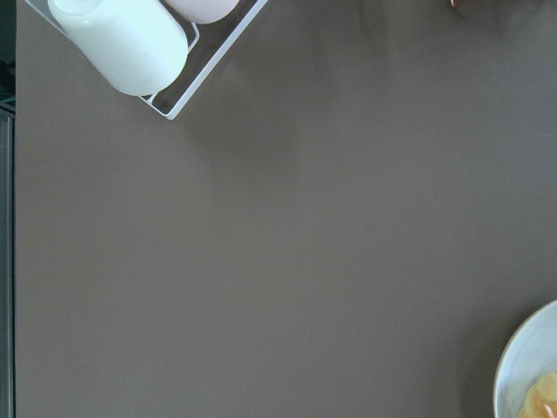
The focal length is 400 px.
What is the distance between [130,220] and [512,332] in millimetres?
379

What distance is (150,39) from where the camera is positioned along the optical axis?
0.29 metres

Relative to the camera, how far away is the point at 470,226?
37.8 centimetres

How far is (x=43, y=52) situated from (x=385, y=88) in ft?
1.19

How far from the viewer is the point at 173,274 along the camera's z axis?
0.40m

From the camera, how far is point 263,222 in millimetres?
397

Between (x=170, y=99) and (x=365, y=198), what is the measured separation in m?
0.22

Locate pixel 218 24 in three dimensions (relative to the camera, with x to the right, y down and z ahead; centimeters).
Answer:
(-6.1, -19.0, 41.3)

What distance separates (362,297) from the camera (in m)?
0.38

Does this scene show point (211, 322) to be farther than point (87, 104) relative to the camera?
No

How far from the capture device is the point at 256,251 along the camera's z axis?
39.6 cm

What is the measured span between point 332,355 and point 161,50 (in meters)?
0.30

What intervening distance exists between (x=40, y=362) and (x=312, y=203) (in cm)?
31.7

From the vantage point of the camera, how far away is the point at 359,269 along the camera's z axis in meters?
0.39

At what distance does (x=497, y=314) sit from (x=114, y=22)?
0.39 metres

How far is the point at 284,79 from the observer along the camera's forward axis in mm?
406

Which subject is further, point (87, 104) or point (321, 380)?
point (87, 104)

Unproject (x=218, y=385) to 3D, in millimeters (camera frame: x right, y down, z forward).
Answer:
(-59, 167, 389)

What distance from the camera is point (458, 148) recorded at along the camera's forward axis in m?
0.39

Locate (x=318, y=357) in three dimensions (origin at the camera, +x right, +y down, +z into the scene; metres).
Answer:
(0.038, 0.138, 0.382)

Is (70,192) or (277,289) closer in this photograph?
(277,289)
